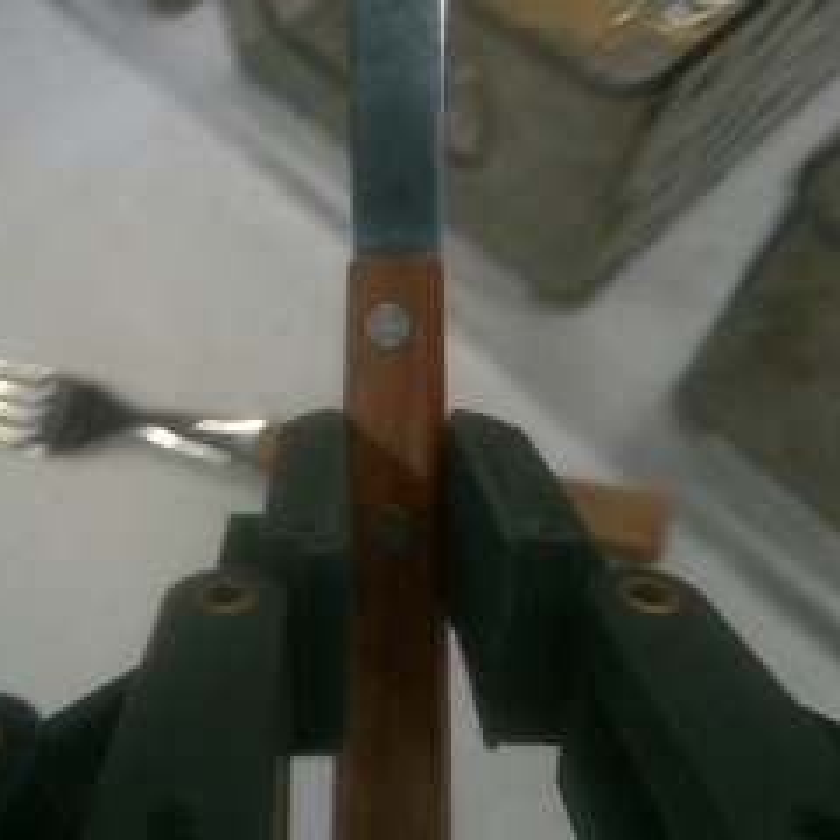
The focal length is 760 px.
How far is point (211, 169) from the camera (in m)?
0.245
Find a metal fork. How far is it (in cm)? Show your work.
Pixel: (22, 407)
Edges: (71, 450), (87, 382)
Size in the image = √((87 − 71)² + (450 − 382)²) = 70 px
Real size ≈ 2.0 cm
Depth = focal length × real size ÷ size in the image = 760 × 2.0 ÷ 70 = 21.7 cm
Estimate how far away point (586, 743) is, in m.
0.067
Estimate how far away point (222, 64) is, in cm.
26.4
